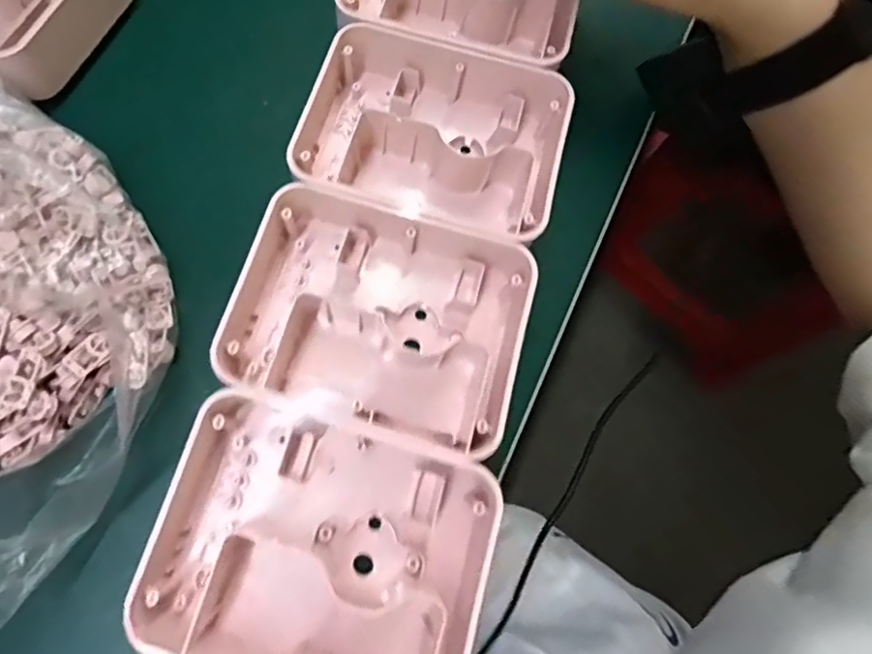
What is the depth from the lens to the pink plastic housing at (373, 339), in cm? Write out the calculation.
Edges: (237, 281), (517, 367)
True span across the view ≈ 13.9 cm
Span in the image = √((517 - 237)² + (367 - 281)²) = 293 px
Focal length ≈ 580 px
Distance from the camera = focal length · true span / span in the image = 580 · 13.9 / 293 = 27.5 cm
